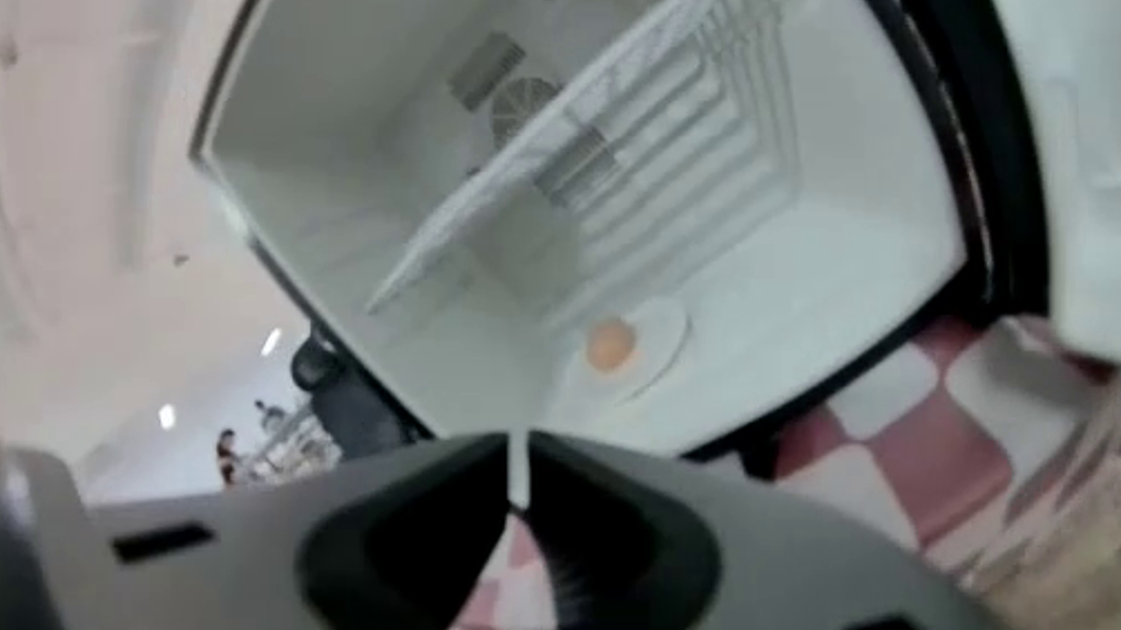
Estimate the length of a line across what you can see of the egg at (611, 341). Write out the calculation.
Physical size ≈ 5.5 cm
Opposite edges: (589, 364), (629, 324)
Size in the image = sqrt((629 - 589)^2 + (364 - 324)^2) = 57 px
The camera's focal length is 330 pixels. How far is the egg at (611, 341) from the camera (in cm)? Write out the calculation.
Distance = focal length * physical size / size in the image = 330 * 5.5 / 57 = 31.8 cm
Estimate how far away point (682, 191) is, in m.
0.319
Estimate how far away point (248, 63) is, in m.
0.179
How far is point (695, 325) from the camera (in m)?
0.270
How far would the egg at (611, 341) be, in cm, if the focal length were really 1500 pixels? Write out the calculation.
Distance = focal length * physical size / size in the image = 1500 * 5.5 / 57 = 144.7 cm
